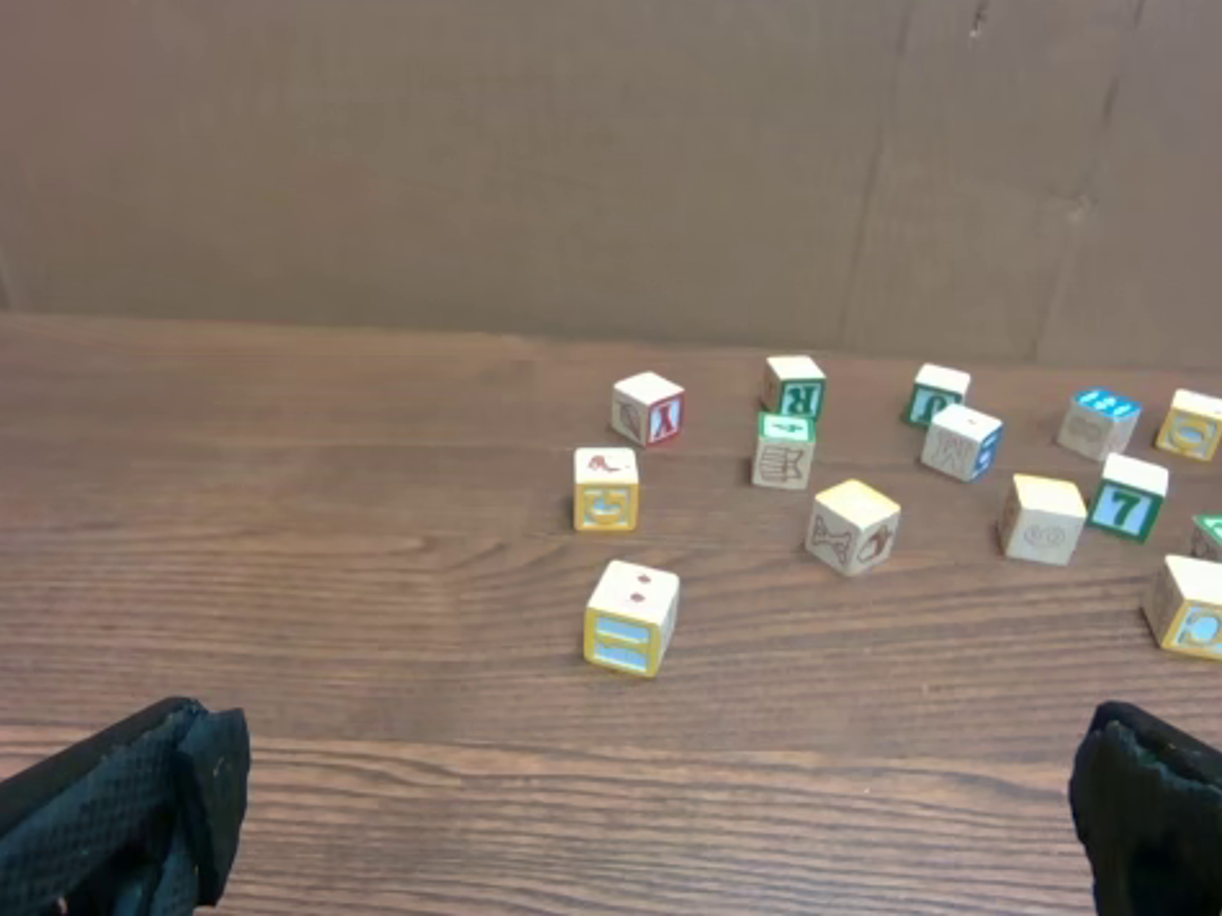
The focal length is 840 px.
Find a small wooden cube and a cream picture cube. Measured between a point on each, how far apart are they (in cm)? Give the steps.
Small wooden cube: pixel (857, 515), depth ~ 38.3 cm
Cream picture cube: pixel (1045, 513), depth ~ 39.5 cm
Offset in the image plane ~ 9.3 cm
Depth offset = 39.5 - 38.3 = 1.2 cm
Distance = sqrt(offset in the image plane**2 + depth offset**2) = sqrt(9.3**2 + 1.2**2) = 9.4 cm
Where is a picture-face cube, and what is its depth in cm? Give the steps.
Pixel: (1200, 603)
Opposite edges: (1192, 655), (1211, 565)
Size in the image = sqrt((1211 - 1192)**2 + (655 - 565)**2) = 92 px
Real size ~ 4.0 cm
Distance from the camera = focal length * real size / size in the image = 840 * 4.0 / 92 = 36.5 cm
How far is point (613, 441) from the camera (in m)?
0.492
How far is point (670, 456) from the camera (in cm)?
48.0
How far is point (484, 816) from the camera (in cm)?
27.3
